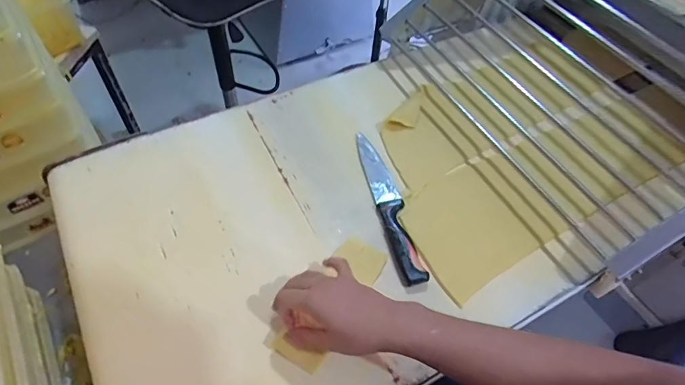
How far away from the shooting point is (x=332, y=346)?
0.432 meters

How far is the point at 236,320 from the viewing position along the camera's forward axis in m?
0.507

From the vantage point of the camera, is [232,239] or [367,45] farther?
[367,45]

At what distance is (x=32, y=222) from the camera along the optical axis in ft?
2.615

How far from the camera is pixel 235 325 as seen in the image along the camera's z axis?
1.656 ft

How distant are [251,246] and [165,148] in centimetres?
22.4

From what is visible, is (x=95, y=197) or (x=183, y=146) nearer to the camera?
(x=95, y=197)

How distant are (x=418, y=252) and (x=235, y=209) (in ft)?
0.852

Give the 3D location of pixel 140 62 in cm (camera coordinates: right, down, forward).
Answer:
(-102.4, -65.9, 216.1)

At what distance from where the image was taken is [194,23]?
108.3cm

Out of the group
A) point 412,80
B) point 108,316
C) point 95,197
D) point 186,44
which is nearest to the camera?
point 108,316

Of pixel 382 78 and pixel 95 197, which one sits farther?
pixel 382 78

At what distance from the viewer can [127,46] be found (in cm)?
213.8

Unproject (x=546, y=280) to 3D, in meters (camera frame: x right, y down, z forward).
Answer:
(0.268, 0.115, 0.559)

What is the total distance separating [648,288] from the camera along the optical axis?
29.28 inches

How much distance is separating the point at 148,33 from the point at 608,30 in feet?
6.535

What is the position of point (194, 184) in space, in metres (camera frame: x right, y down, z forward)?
(-0.215, -0.012, 0.619)

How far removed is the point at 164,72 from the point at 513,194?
1.995 meters

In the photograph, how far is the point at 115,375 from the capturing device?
0.470m

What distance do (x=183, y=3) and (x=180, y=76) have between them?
110.7 centimetres

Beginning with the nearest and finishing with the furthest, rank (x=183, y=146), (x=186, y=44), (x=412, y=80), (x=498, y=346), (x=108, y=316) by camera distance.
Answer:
1. (x=498, y=346)
2. (x=108, y=316)
3. (x=183, y=146)
4. (x=412, y=80)
5. (x=186, y=44)

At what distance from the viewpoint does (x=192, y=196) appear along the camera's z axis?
23.81 inches

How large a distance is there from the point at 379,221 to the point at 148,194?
328 millimetres
